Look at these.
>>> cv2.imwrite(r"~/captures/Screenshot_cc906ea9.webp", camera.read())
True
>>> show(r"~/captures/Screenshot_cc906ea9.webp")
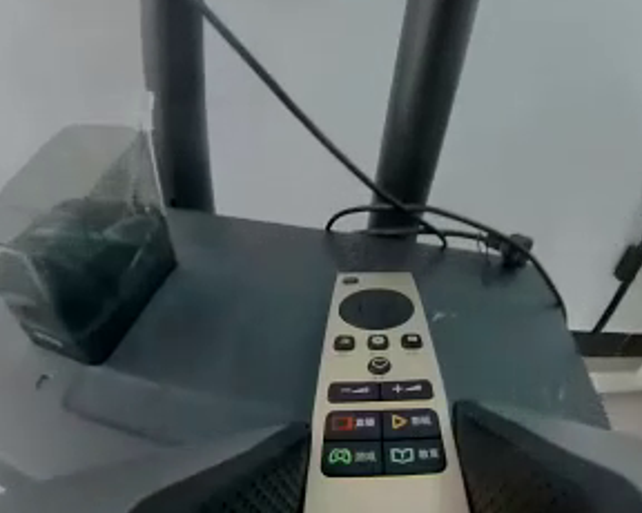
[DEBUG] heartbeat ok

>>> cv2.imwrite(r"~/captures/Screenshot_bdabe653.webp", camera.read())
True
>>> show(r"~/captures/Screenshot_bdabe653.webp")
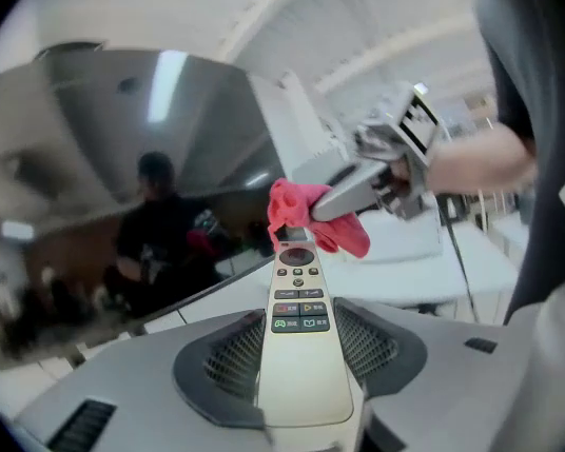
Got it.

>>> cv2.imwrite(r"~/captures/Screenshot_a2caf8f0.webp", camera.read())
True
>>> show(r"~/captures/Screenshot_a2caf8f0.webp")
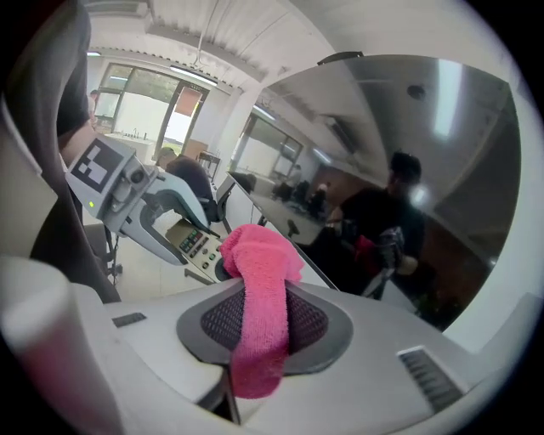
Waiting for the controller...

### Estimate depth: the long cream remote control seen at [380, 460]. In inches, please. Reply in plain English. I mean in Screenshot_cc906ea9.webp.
That's 3.2 in.

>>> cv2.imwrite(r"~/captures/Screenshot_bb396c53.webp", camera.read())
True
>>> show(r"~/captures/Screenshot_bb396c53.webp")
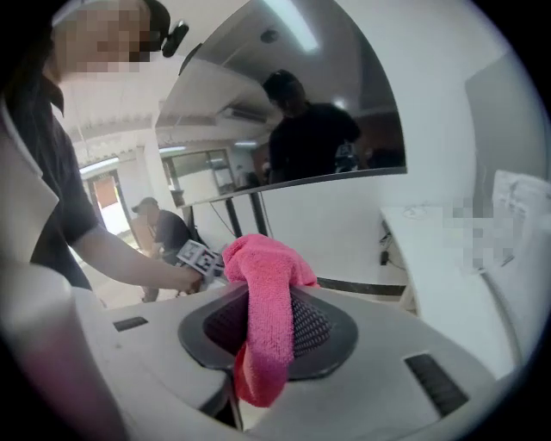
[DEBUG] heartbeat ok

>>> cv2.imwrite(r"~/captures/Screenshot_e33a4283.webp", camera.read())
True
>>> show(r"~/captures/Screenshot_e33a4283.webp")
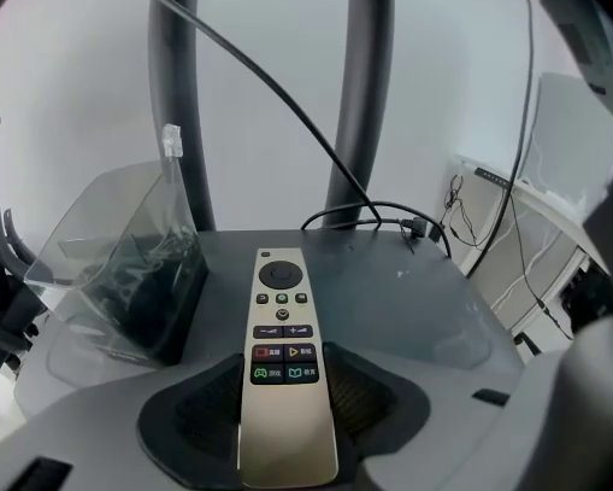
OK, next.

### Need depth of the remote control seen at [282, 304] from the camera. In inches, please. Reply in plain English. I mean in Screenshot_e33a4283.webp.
The remote control seen at [282, 304] sits about 4.4 in away.

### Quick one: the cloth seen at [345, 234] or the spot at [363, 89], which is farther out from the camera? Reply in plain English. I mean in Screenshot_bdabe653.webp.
The farther one is the spot at [363, 89].

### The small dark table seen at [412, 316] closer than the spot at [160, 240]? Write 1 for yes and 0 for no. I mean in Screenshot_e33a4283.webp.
0

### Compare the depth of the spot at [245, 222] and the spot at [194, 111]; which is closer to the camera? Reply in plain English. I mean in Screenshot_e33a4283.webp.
Pretty sure it's the spot at [194, 111].

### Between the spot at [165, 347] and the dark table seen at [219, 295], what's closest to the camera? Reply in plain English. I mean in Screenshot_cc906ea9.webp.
That's the spot at [165, 347].

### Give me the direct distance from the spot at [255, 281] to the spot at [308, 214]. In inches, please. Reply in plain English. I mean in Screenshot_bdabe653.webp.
roughly 34.2 in

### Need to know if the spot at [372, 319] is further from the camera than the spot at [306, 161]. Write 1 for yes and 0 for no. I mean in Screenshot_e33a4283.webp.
0

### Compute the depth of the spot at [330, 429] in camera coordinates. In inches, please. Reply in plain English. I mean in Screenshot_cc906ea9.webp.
I'd say 3.7 in.

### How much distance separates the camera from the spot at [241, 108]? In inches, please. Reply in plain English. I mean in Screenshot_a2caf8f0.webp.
Depth: 92.7 in.

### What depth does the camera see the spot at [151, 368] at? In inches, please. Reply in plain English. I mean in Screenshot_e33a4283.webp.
It's 3.5 in away.

